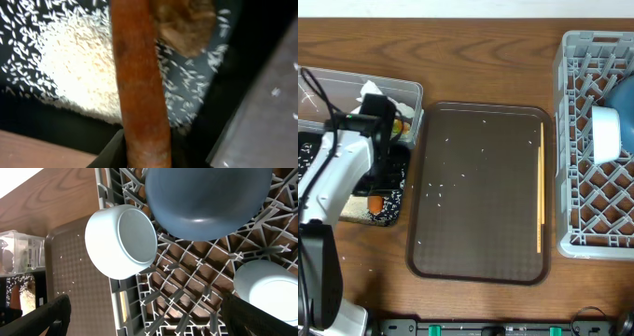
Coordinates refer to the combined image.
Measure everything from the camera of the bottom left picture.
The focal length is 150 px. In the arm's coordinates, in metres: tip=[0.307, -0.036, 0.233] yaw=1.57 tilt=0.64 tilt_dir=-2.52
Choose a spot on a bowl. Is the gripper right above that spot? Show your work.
Bowl: at (124, 242)
Spot straight below the gripper: (193, 276)
Error right in the picture ~ -0.063 m
Error up in the picture ~ 0.052 m
Picture right, in the arm's axes = (cos(yaw), sin(yaw)) = (cos(1.57), sin(1.57)) = (0.001, 1.000)
Picture up, in the arm's axes = (-sin(yaw), cos(yaw)) = (-1.000, 0.001)
Move = error right * picture right + error up * picture up = -0.063 * (0.001, 1.000) + 0.052 * (-1.000, 0.001) = (-0.052, -0.063) m
Goal = tip + move = (0.307, -0.036) + (-0.052, -0.063) = (0.255, -0.099) m
Length of the move = sqrt((-0.052)**2 + (-0.063)**2) = 0.082 m
Lined up (within 0.02 m)? 0.082 >= 0.02, so no
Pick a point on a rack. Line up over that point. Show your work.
Rack: at (186, 284)
Spot straight below the gripper: (193, 276)
Error right in the picture ~ -0.014 m
Error up in the picture ~ -0.018 m
Picture right, in the arm's axes = (cos(yaw), sin(yaw)) = (cos(1.57), sin(1.57)) = (0.001, 1.000)
Picture up, in the arm's axes = (-sin(yaw), cos(yaw)) = (-1.000, 0.001)
Move = error right * picture right + error up * picture up = -0.014 * (0.001, 1.000) + (-0.018) * (-1.000, 0.001) = (0.018, -0.014) m
Goal = tip + move = (0.307, -0.036) + (0.018, -0.014) = (0.325, -0.050) m
Length of the move = sqrt(0.018**2 + (-0.014)**2) = 0.023 m
Lined up to begin with (within 0.02 m)? 0.023 >= 0.02, so no
